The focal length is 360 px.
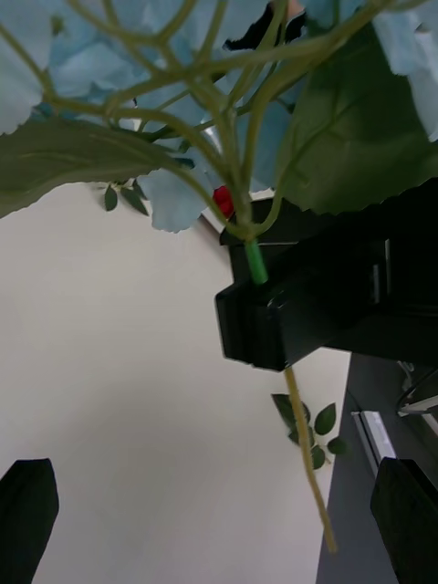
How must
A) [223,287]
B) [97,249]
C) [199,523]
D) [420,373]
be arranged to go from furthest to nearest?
[420,373] > [223,287] > [97,249] > [199,523]

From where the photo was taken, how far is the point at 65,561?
11.10 inches

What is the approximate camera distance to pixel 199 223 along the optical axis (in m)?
0.678

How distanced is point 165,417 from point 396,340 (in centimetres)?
33.3

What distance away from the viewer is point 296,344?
0.096 meters

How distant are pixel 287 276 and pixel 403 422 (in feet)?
9.620

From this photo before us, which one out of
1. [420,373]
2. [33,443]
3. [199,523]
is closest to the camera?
[33,443]

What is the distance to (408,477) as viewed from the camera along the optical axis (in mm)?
87

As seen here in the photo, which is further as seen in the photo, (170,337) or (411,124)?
(170,337)

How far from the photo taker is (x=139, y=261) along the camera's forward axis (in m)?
0.517

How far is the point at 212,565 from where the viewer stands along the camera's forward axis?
357 millimetres

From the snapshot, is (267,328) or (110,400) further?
(110,400)

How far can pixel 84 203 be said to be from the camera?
502 millimetres

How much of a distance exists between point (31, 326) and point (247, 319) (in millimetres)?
334

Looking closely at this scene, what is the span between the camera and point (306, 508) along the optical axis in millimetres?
482

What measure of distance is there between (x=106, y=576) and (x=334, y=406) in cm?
45.3

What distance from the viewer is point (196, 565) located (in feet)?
1.139

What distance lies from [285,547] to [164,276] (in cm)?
38.4

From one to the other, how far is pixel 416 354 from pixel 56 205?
461mm

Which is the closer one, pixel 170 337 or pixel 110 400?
pixel 110 400

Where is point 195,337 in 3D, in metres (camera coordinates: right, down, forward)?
(-0.031, 0.064, 0.512)

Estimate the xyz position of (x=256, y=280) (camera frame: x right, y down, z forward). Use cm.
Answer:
(1.1, -0.3, 9.9)

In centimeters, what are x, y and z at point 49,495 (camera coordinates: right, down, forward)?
(-4.7, 5.7, 9.9)
